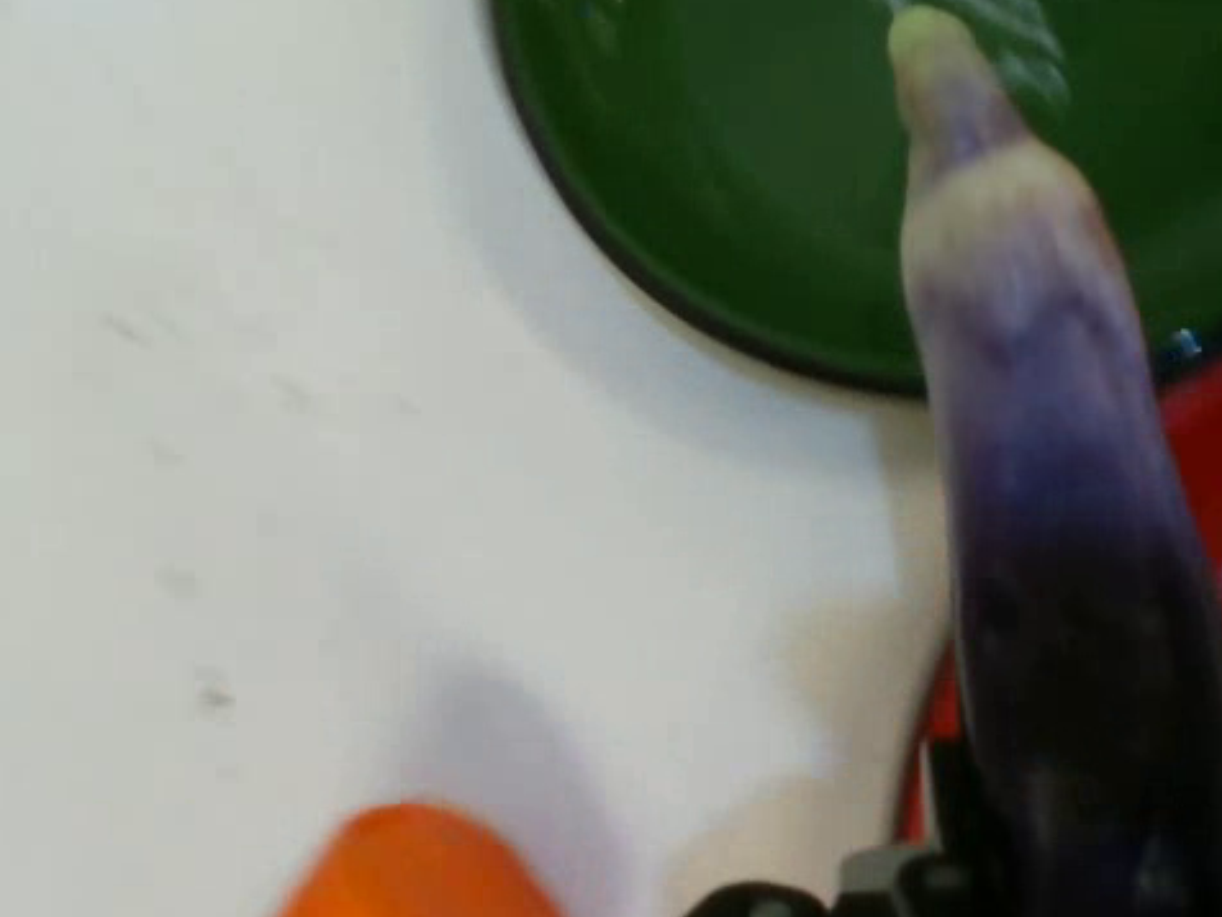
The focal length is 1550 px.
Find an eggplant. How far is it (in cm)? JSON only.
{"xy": [1100, 699], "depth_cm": 15.3}
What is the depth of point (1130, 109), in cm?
33.5
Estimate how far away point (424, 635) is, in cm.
36.2
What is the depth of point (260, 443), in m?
0.38
